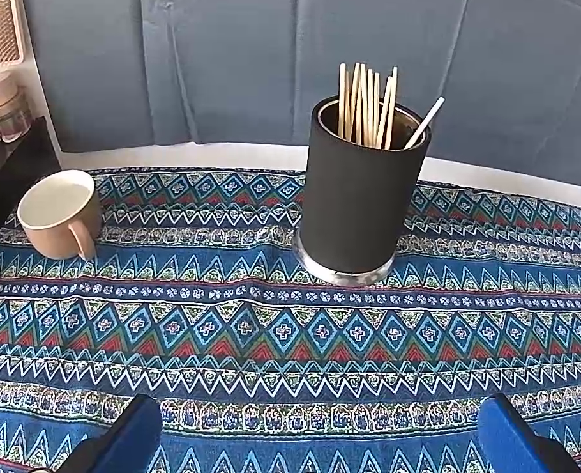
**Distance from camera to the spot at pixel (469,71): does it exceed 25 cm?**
Yes.

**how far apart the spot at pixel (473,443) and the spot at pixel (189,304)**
30.3 cm.

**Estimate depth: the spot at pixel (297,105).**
52.7 cm.

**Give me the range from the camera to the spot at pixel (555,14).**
37.5 cm.

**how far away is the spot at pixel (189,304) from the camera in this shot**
38.1 cm.

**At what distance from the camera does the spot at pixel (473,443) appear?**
28.9 cm.

